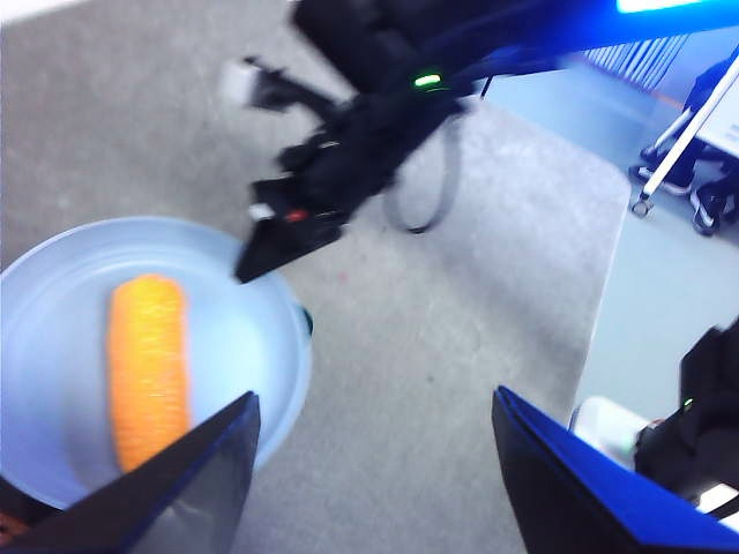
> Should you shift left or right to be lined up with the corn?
left
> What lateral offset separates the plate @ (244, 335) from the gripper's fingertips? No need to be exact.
left: 10 centimetres
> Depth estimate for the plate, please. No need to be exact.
approximately 38 centimetres
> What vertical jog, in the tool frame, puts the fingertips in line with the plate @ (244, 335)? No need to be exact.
down: 10 centimetres
